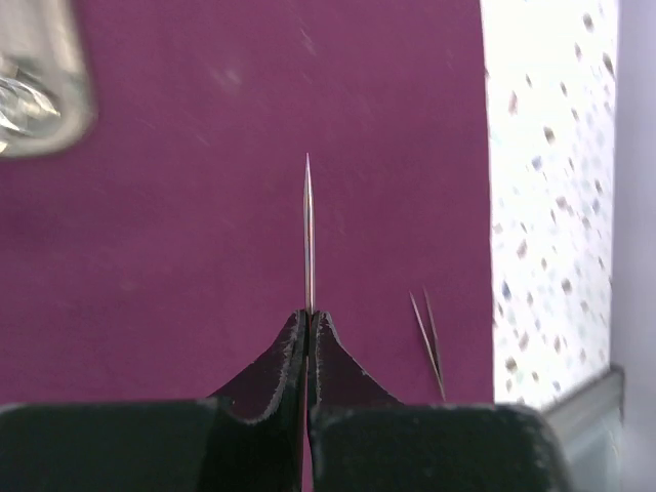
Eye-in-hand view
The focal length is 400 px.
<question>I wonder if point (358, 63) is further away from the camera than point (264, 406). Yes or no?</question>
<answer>Yes.</answer>
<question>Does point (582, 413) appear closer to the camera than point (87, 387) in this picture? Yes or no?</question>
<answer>No.</answer>
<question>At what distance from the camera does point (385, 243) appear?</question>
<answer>37.2 centimeters.</answer>
